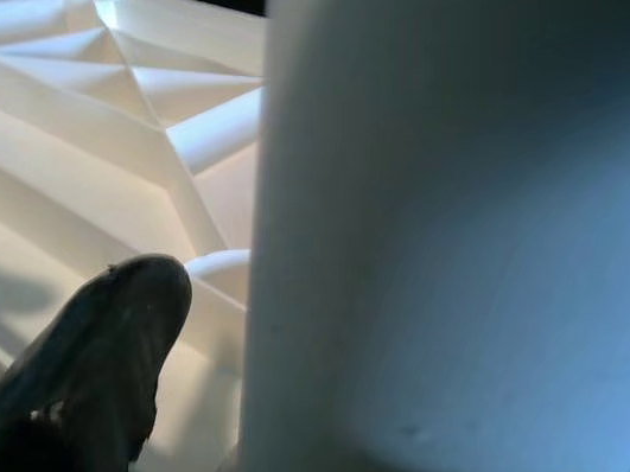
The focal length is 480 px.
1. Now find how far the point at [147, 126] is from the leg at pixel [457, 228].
approx. 20.8 cm
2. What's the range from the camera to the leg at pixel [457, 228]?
approx. 5.1 cm
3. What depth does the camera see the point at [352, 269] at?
approx. 5.4 cm
